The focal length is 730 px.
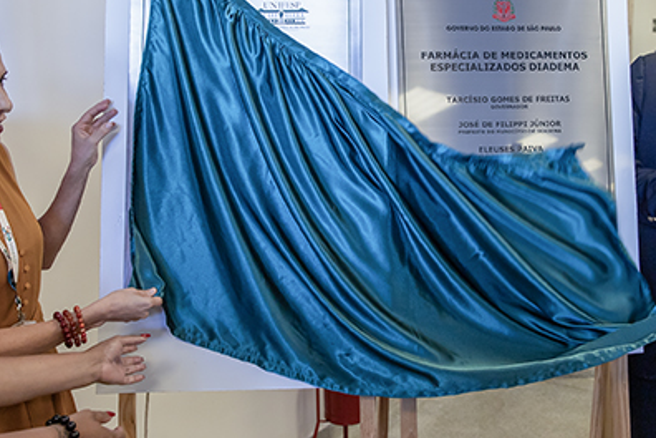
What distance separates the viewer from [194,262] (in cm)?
150

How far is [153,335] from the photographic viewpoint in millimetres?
1496

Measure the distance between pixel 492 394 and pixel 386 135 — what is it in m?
2.57

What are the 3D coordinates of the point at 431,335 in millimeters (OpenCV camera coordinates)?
(207, 230, 1468)

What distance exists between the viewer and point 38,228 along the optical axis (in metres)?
1.48

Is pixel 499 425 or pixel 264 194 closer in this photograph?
pixel 264 194

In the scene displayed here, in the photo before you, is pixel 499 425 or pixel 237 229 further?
pixel 499 425

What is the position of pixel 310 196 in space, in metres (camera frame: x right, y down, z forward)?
(-0.03, -0.05, 1.49)

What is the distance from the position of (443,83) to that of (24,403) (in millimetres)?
1041

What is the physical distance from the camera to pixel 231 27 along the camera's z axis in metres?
1.52

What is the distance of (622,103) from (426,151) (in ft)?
1.61

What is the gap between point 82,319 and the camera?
4.57ft

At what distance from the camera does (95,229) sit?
223 centimetres

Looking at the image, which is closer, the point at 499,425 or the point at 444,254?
the point at 444,254

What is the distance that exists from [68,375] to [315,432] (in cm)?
183

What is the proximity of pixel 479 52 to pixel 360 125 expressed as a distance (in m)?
0.35

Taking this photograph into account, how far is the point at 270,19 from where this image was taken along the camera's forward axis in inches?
61.3

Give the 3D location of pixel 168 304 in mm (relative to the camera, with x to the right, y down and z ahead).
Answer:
(-313, 166, 1490)

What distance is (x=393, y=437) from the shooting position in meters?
3.37

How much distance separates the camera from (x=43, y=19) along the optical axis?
6.70 feet

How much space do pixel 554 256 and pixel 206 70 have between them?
834mm
